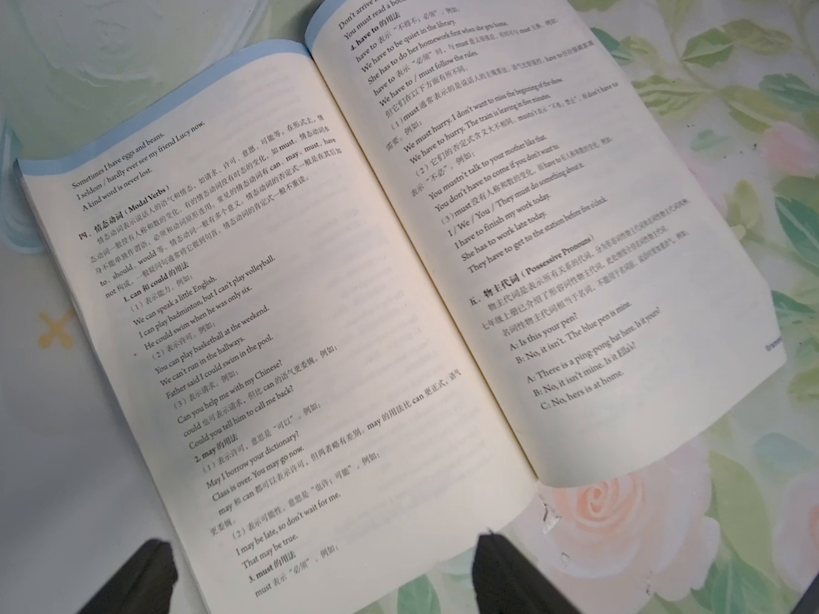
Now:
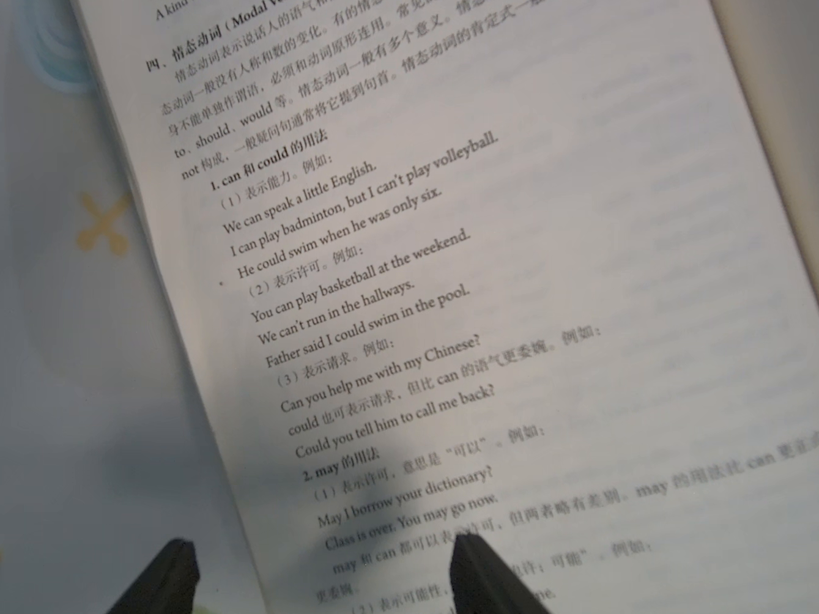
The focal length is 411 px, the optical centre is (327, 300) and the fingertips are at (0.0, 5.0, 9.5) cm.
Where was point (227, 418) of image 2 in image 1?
[146, 433]
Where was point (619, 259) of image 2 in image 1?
[341, 310]
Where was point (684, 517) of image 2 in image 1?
[390, 435]
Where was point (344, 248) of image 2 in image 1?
[204, 324]
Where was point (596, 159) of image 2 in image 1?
[323, 263]
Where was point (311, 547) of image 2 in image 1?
[204, 501]
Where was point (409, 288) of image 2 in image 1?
[242, 341]
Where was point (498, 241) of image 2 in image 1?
[283, 309]
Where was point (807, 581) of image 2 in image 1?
[451, 456]
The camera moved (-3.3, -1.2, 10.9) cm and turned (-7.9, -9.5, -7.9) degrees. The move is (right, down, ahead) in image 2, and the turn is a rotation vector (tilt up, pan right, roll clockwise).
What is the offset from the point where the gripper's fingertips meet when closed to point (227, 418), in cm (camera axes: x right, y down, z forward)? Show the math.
In image 1: (146, 433)
Lens distortion: small, but non-square pixels can throw off triangulation
Depth by eye ~ 13.0 cm
Right of the camera ~ -3.1 cm
Down from the camera ~ 3.5 cm
Offset = (right, down, depth) - fingertips = (-3.1, 3.5, 13.0) - (0.0, 5.0, 9.5) = (-3.1, -1.5, 3.5) cm
Between the fingers? no
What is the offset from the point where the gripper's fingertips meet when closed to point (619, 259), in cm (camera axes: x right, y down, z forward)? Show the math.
In image 1: (341, 310)
Lens distortion: small
Without the rotation = (341, 310) rotated by (7.9, 9.5, 7.9) degrees = (413, 259)
Parallax in x = 413 - 619 = -206 px
Pixels from centre = 413 - 327 = 86 px
Depth = (focal length * move right - pixels from centre * move ahead) / parallax = (411 * (-3.3) - 86 * 10.9) / (-206) = (-1356.3 - 937.4) / (-206) = -2293.7 / (-206) = 11.1 cm
Right of the camera = (x - centre x) * depth / focal length = (619 - 327) * 11.1 / 411 = 7.9 cm
Down from the camera = (y - centre y) * depth / focal length = (259 - 300) * 11.1 / 411 = -1.1 cm
Offset = (right, down, depth) - fingertips = (7.9, -1.1, 11.1) - (0.0, 5.0, 9.5) = (7.9, -6.1, 1.6) cm
Between the fingers? no
